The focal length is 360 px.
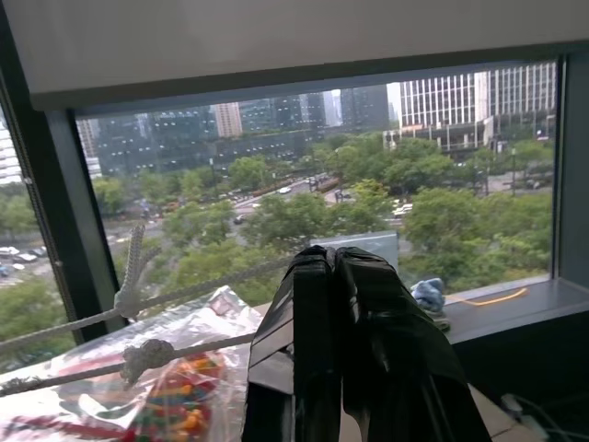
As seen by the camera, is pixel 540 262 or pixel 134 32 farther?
pixel 540 262

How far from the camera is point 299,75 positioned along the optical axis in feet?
2.087

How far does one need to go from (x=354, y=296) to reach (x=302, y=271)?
1.5 centimetres

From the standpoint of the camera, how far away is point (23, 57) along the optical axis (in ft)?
1.761

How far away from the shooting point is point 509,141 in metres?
0.888

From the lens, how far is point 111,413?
0.333m

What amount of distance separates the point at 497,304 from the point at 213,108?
80.7 cm

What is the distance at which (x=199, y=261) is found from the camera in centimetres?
81.5

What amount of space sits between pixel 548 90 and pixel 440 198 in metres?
0.367

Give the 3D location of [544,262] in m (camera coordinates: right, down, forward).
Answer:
(0.682, 0.110, 0.963)

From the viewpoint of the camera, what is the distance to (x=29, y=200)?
63.3 centimetres

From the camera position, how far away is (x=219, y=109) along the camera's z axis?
741 mm

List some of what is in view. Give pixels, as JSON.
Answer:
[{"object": "cord", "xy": [198, 290]}]

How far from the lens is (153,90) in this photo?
591mm

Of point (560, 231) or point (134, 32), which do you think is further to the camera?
point (560, 231)

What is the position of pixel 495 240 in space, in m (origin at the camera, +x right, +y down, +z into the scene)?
(0.537, 0.049, 0.942)

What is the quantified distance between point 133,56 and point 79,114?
0.588 ft

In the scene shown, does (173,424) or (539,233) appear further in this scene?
(539,233)
